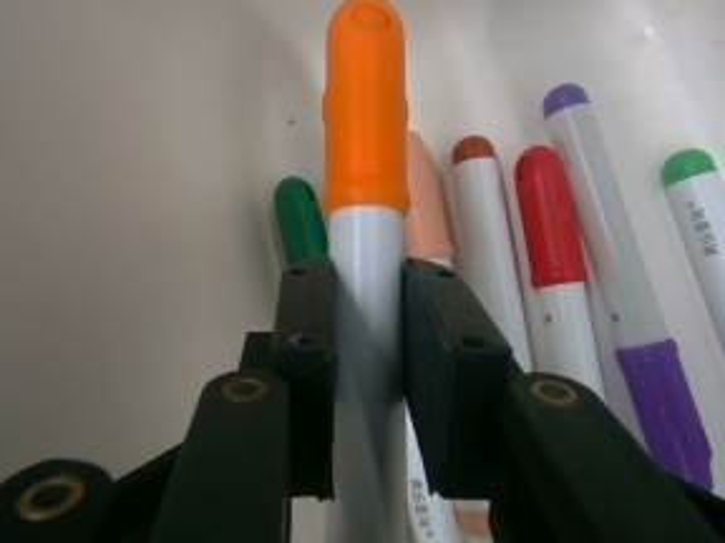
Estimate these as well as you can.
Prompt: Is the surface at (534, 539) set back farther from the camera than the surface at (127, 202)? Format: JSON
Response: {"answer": false}

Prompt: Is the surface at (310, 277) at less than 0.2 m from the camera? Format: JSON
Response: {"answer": true}

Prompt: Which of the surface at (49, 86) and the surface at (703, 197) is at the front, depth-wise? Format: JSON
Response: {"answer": "surface at (49, 86)"}

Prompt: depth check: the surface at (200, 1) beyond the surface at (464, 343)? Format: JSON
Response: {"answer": true}

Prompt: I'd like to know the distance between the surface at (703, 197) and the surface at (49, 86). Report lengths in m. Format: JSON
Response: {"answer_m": 0.185}

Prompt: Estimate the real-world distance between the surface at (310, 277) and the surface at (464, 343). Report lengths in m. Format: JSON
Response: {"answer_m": 0.033}

